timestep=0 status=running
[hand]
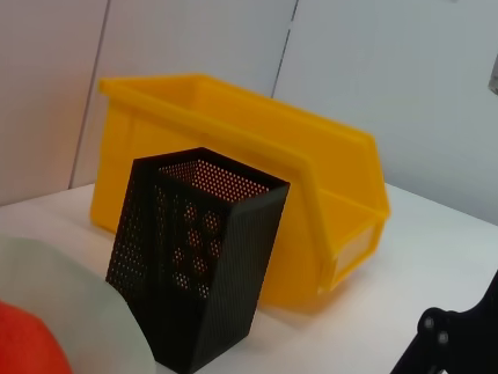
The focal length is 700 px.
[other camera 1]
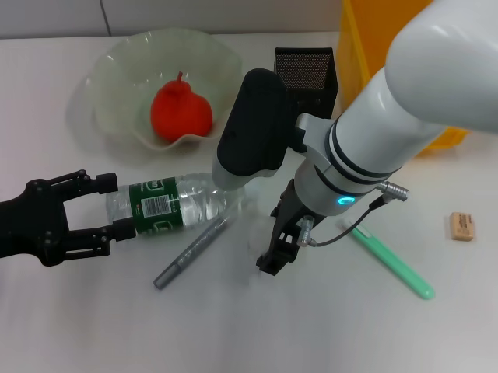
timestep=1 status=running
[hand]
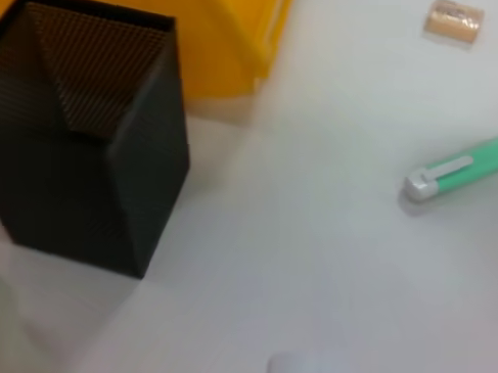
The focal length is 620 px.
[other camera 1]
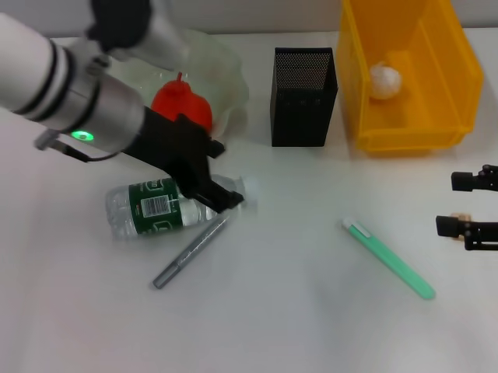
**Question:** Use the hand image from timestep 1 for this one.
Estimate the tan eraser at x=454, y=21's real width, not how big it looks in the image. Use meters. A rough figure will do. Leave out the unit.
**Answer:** 0.03

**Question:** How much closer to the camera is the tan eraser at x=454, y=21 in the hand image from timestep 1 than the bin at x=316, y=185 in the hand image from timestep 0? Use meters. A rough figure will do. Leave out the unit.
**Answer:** 0.08

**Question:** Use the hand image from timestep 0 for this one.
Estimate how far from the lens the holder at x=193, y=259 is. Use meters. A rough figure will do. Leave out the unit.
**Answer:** 0.40

